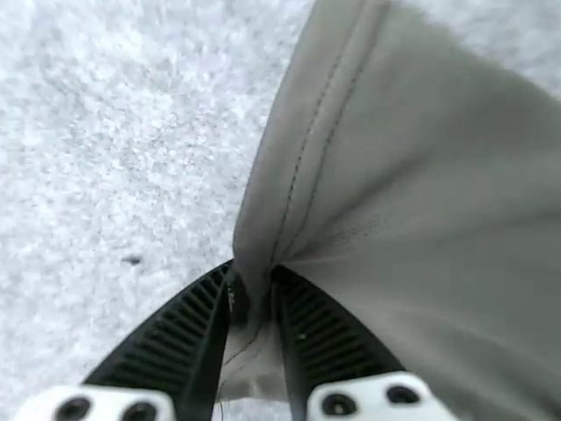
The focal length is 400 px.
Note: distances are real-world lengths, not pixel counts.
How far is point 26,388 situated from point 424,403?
19.0 centimetres

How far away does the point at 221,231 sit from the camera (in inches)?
5.85

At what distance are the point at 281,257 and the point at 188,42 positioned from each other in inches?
2.92

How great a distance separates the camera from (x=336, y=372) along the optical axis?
3.25 inches

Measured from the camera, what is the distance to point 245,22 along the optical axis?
4.68 inches

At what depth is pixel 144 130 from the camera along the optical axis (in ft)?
0.434

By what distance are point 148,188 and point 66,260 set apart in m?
0.046

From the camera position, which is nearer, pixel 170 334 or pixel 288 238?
pixel 170 334

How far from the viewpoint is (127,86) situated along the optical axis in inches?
4.96

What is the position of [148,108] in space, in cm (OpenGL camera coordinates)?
(-4.3, 3.3, -12.9)

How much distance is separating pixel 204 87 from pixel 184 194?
38 mm

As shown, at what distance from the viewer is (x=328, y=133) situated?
0.123 m

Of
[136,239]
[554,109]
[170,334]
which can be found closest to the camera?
[170,334]

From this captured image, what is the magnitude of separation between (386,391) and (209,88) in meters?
0.098

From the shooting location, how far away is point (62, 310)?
16.5 centimetres

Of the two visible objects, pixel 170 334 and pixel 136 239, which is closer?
pixel 170 334

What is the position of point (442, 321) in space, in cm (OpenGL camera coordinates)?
(5.2, -3.6, -13.2)

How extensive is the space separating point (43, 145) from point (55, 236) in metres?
0.035

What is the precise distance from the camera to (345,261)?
13.4cm

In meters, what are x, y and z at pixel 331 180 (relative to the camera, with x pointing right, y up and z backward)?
(0.016, 0.010, -0.126)

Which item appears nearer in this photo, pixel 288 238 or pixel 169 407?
pixel 169 407

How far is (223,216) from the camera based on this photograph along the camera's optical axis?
14.7 centimetres

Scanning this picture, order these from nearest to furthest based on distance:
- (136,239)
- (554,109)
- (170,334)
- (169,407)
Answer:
1. (169,407)
2. (170,334)
3. (554,109)
4. (136,239)
